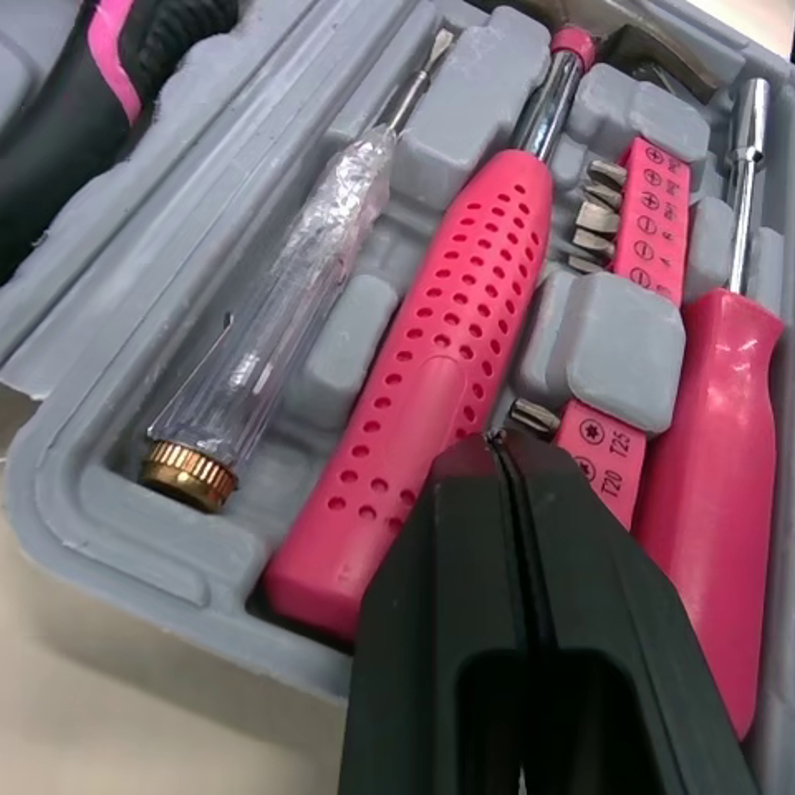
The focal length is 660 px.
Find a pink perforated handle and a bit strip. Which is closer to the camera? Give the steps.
Pink perforated handle: pixel (446, 366), depth ≈ 10.7 cm
Bit strip: pixel (633, 234), depth ≈ 13.6 cm
Comparison: 10.7 < 13.6
Closer to the camera: pink perforated handle
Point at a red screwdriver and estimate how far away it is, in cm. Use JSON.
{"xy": [717, 496], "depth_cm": 10.7}
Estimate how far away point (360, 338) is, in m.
0.113
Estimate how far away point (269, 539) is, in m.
0.095
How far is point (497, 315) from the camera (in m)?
0.114
